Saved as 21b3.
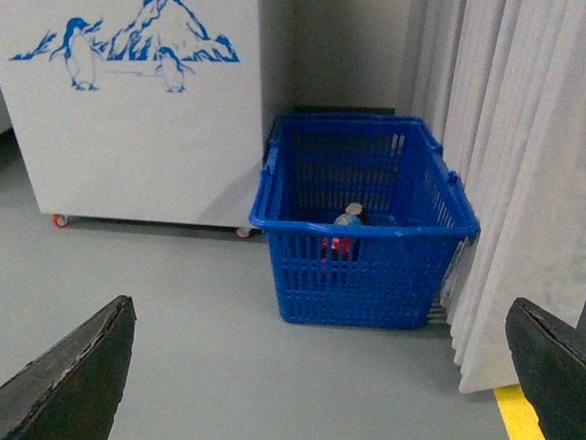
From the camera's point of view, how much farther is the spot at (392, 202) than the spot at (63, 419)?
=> 97.6 cm
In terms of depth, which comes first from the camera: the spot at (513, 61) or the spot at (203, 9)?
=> The spot at (513, 61)
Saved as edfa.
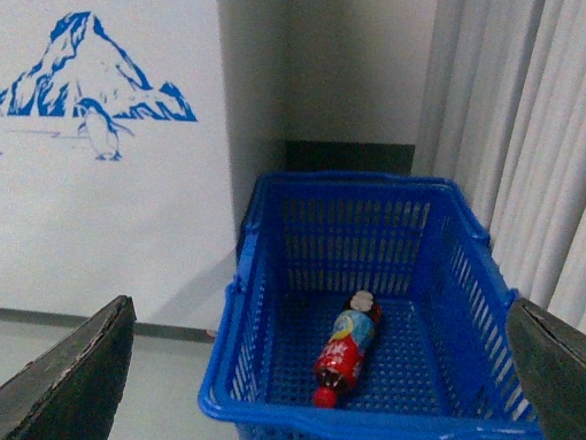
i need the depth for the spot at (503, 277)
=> 56.1 cm
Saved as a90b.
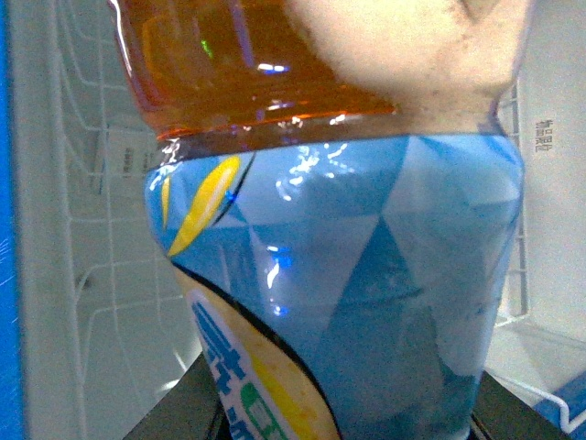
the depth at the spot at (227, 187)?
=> 6.6 cm
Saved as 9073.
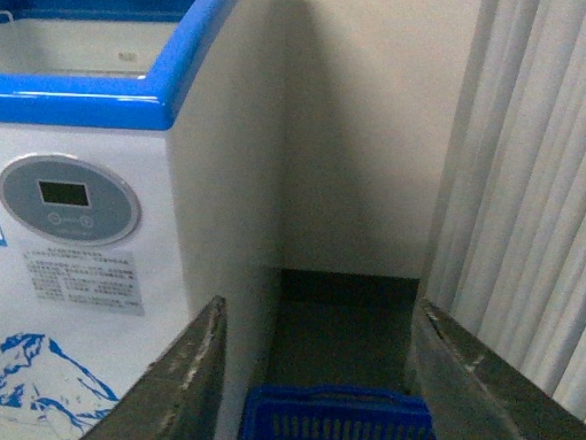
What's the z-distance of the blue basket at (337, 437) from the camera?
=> 68.4 cm
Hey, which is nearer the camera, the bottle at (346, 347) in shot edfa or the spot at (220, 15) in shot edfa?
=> The spot at (220, 15) in shot edfa
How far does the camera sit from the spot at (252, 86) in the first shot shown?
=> 80.3 cm
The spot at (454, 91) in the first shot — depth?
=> 76.9 cm
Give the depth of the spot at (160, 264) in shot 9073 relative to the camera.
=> 35.9 cm
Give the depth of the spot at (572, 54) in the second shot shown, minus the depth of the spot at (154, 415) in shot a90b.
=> 34.4 cm
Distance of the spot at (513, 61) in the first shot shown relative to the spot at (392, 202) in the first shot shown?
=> 53.6 cm
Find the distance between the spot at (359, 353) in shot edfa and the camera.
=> 69.6 cm
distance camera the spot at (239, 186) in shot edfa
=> 61.4 cm
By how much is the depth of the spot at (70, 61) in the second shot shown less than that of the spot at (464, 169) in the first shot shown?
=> 20.8 cm
